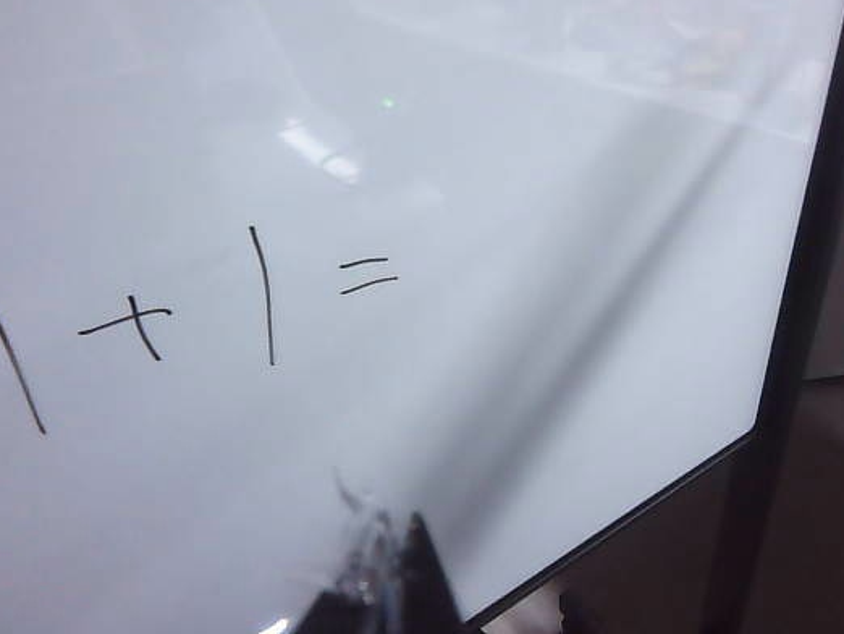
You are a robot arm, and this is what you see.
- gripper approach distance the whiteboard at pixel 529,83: 28.8 centimetres
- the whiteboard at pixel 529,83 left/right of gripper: Right
